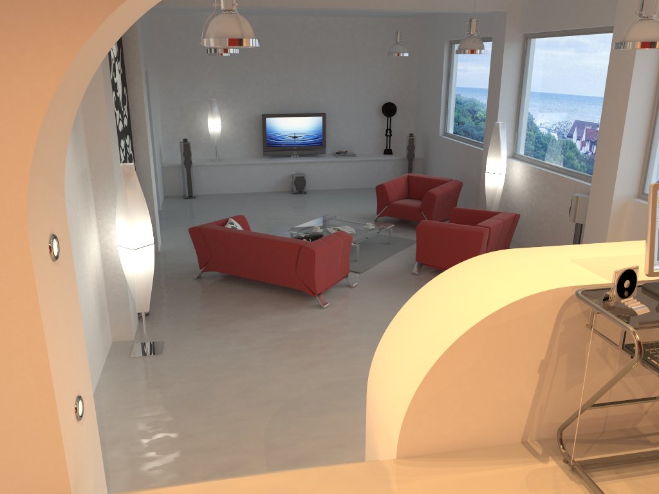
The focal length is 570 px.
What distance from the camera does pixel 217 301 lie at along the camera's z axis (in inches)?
258

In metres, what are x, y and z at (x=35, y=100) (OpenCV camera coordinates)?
(-0.91, -0.45, 1.76)

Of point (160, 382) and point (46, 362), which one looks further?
point (160, 382)

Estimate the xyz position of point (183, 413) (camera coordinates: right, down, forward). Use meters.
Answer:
(-1.14, 1.30, 4.46)

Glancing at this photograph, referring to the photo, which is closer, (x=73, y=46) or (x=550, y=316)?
(x=73, y=46)

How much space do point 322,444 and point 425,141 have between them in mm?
9204

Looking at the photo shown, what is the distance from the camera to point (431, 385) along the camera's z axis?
2362mm

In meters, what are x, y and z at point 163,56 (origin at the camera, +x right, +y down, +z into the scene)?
(-3.32, -3.80, 11.42)

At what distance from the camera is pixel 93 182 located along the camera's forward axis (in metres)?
5.11

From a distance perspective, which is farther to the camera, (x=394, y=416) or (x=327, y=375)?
(x=327, y=375)

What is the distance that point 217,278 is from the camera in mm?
7219

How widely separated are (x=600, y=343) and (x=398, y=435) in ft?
3.14

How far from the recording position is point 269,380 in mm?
4919

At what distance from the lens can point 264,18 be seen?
1156 centimetres

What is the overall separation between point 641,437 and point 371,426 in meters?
1.23

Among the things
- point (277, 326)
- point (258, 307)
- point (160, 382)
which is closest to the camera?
point (160, 382)

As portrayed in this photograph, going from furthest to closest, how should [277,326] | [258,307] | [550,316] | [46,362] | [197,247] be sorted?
[197,247] → [258,307] → [277,326] → [550,316] → [46,362]

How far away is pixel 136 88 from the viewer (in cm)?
753

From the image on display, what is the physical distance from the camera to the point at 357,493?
2.24 metres

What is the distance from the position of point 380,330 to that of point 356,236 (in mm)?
2361

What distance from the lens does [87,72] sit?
2064mm

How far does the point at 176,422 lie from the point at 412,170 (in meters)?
8.86

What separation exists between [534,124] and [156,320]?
5851 mm
